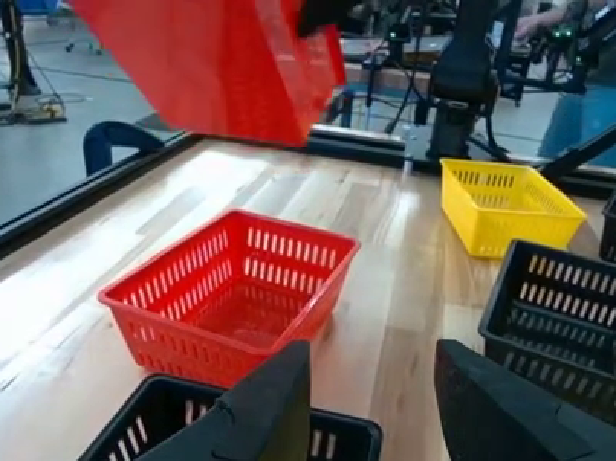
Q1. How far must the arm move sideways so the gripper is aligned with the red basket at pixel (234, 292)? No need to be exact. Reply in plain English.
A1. Looks like 9 cm left.

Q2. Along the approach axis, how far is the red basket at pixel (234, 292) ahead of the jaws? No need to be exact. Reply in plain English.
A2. 28 cm.

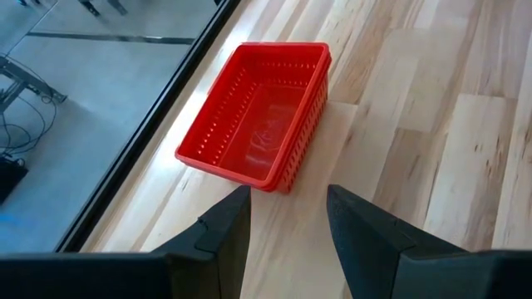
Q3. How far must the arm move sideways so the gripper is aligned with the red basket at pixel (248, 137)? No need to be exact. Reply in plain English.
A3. Looks like 3 cm left.

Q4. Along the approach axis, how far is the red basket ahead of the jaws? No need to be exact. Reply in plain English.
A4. 21 cm.

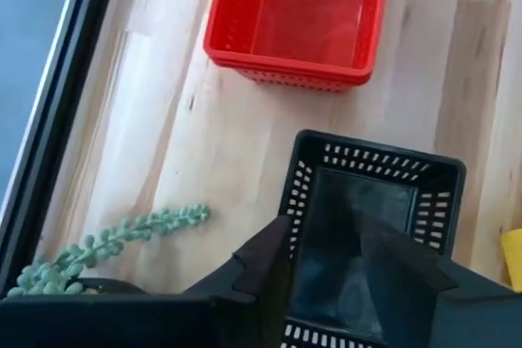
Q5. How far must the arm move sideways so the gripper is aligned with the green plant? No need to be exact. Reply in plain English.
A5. Looks like 21 cm left.

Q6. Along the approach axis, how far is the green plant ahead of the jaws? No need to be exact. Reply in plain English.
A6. 10 cm.

